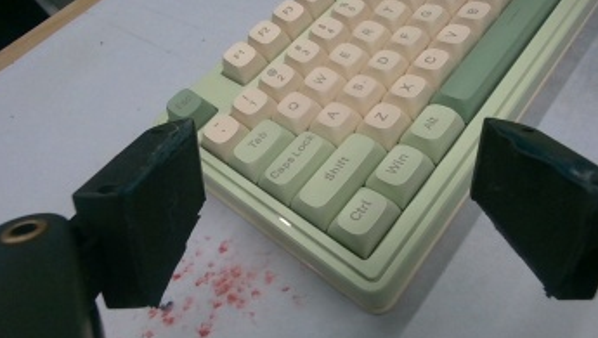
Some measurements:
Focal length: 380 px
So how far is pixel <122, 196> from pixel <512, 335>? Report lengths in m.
~0.127 metres
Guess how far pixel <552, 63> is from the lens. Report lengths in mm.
~166 millimetres
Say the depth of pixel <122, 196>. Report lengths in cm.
~7.1 centimetres
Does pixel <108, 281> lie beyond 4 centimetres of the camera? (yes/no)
yes
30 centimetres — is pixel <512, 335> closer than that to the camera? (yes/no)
yes
